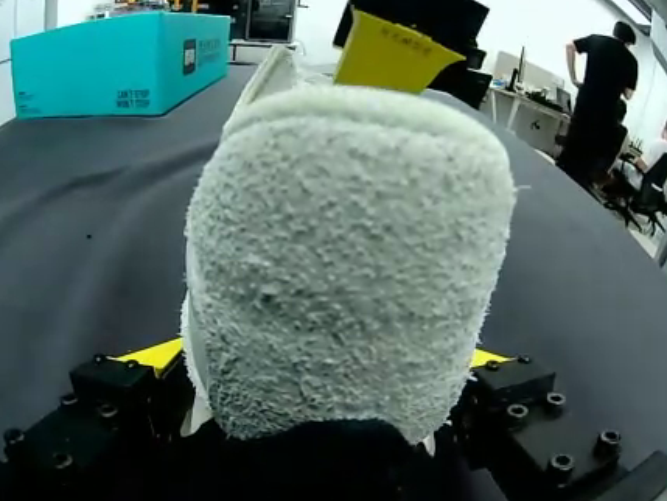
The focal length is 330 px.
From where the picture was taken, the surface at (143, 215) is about 194 millimetres away.
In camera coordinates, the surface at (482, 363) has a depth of 81 millimetres.
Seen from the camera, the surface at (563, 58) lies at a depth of 2673 millimetres.
